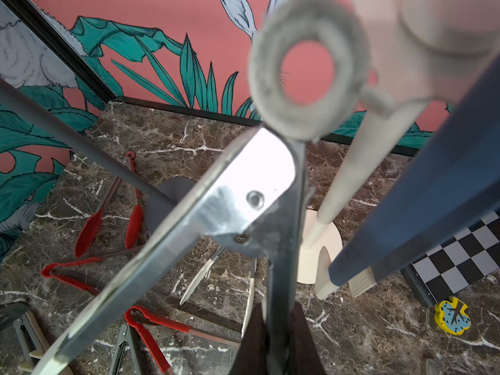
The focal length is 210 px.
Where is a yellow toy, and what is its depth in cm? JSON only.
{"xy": [452, 321], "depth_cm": 35.4}
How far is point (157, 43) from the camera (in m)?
0.464
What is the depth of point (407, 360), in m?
0.352
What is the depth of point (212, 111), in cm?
61.5
